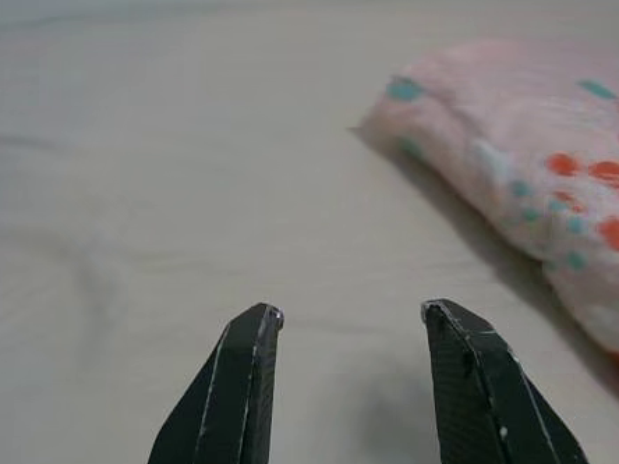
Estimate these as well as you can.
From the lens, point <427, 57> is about 581 mm away.
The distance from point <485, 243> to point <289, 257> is 189 mm.
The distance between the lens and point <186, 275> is 494 mm.
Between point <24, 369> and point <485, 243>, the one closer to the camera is point <24, 369>.
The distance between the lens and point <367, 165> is 609 mm.
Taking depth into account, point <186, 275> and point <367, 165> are 233 mm apart.
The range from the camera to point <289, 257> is 514 mm.
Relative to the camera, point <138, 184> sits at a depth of 575 mm.
